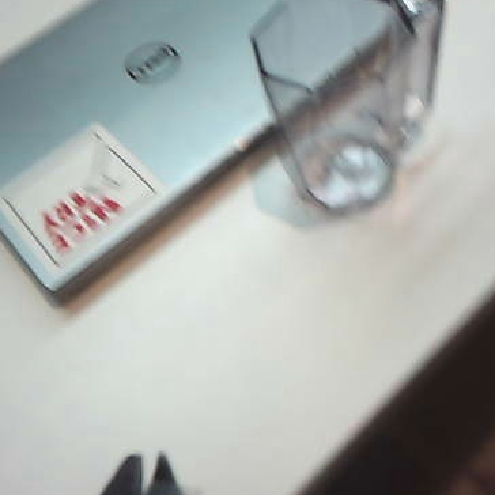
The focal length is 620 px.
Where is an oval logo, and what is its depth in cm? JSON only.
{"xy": [155, 60], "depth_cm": 46.0}
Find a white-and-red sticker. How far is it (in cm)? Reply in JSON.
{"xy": [76, 195], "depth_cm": 39.9}
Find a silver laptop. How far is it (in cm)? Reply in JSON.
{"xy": [91, 131], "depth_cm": 43.1}
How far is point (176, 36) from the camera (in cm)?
47.2
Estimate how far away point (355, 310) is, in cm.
33.2
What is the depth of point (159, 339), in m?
0.349
